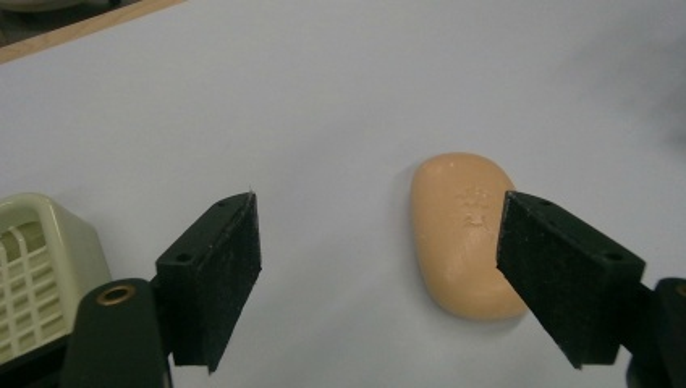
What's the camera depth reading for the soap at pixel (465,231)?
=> 16.2 cm
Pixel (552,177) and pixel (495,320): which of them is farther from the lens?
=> pixel (552,177)
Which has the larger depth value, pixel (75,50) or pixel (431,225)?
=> pixel (75,50)
